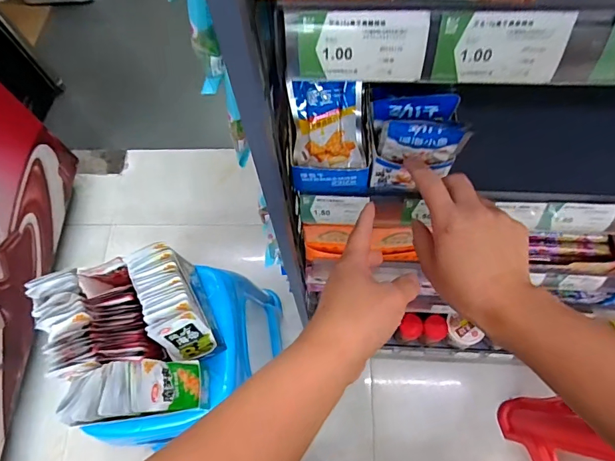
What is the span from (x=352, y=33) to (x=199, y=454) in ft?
0.77

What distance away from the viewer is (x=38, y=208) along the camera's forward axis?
115.1 centimetres

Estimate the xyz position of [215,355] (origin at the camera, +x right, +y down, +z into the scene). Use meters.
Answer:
(-0.156, 0.211, 0.721)

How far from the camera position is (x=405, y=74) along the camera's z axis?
0.845 ft

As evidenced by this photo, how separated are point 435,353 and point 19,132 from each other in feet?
3.88

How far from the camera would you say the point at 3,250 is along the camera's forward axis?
1034mm

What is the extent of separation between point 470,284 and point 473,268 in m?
0.01

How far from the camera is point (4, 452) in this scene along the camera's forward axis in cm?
104.7

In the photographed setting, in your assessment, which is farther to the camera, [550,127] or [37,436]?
[37,436]

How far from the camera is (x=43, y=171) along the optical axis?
1.17 meters

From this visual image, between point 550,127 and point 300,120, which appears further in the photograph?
point 550,127

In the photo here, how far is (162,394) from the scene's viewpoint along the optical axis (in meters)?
0.61

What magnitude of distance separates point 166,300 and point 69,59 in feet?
4.31

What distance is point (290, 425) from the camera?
23.2 centimetres

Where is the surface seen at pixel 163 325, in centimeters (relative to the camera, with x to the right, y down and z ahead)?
(-21.0, 13.8, 62.4)

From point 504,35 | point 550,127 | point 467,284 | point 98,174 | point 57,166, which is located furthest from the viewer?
point 98,174

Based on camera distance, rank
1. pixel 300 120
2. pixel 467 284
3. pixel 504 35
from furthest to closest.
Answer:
pixel 300 120, pixel 467 284, pixel 504 35

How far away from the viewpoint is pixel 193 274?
0.78m

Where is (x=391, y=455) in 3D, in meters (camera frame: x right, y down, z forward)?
(0.215, 0.574, 1.089)

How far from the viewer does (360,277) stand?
305mm

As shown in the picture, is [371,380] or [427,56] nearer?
[427,56]

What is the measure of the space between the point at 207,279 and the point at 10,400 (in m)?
0.70

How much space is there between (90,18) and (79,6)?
0.05 metres
